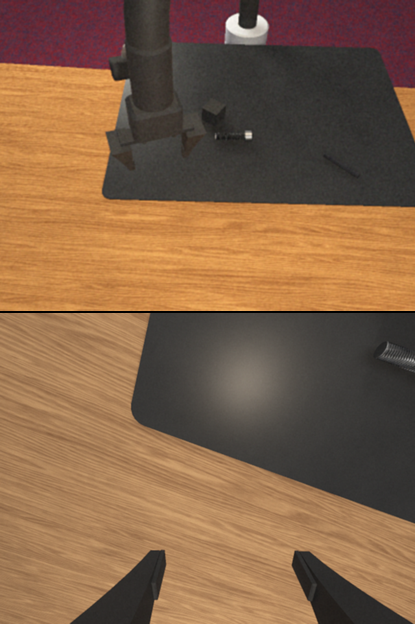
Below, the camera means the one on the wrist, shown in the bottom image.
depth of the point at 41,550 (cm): 25
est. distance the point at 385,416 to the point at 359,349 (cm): 6
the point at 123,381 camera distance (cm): 18
